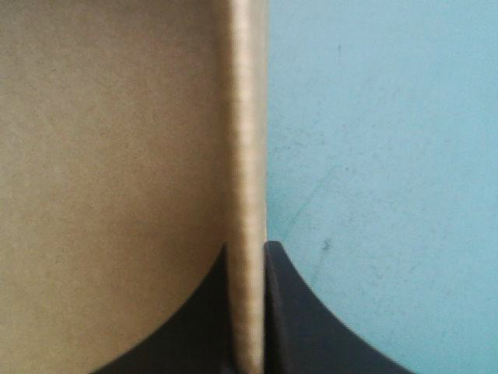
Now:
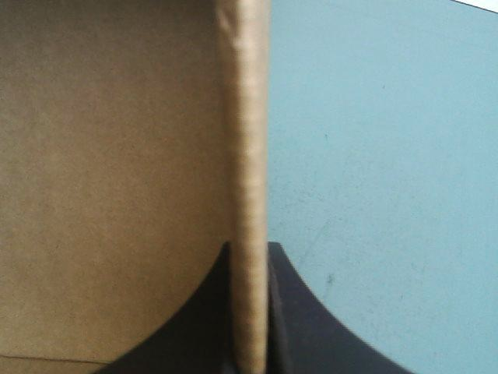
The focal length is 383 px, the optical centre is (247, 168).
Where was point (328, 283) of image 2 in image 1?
[324, 250]
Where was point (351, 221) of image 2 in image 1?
[360, 172]
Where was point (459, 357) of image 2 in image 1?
[471, 336]
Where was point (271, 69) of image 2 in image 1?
out of view
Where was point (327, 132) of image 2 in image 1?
[341, 44]
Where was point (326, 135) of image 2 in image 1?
[338, 50]
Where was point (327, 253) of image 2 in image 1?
[326, 213]
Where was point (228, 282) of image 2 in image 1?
on the gripper
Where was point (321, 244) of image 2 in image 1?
[319, 201]
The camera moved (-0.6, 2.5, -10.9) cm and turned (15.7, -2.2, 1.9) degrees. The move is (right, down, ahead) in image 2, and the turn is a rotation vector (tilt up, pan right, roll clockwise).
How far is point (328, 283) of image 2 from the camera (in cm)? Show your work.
Match in image 1: (324, 250)
Lens distortion: small
Without the rotation = (324, 250) rotated by (-15.7, 2.2, -1.9) degrees = (353, 368)
Shift in y = 368 - 283 = 85 px
Pixels from centre = 368 - 168 = 200 px
Depth = (focal length · move down - pixels from centre · move ahead) / shift = (383 · 2.5 - 200 · (-10.9)) / 85 = (957.5 - (-2180)) / 85 = 3137.5 / 85 = 36.9 cm
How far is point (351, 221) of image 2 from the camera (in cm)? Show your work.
Match in image 1: (360, 172)
Lens distortion: small
Without the rotation = (360, 172) rotated by (-15.7, 2.2, -1.9) degrees = (383, 276)
Shift in y = 276 - 221 = 55 px
Pixels from centre = 276 - 168 = 108 px
Depth = (focal length · move down - pixels from centre · move ahead) / shift = (383 · 2.5 - 108 · (-10.9)) / 55 = (957.5 - (-1177.2)) / 55 = 2134.7 / 55 = 38.8 cm
